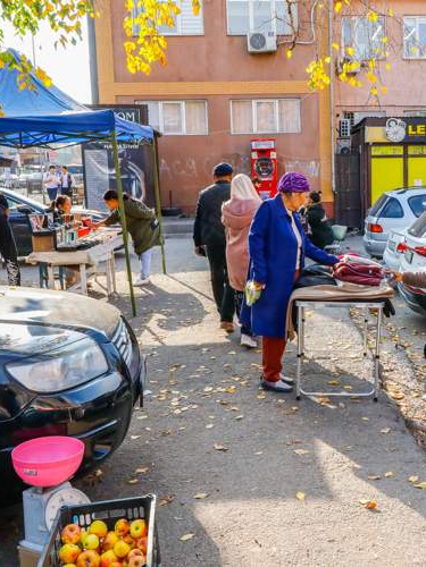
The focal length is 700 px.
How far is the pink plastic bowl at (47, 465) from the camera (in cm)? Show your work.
Edge pixels: (10, 458), (83, 458)
Real size ≈ 33.0 cm
Apparent size = 83 − 10 = 73 px
Depth = focal length × real size ÷ apparent size = 700 × 33.0 ÷ 73 = 316.4 cm
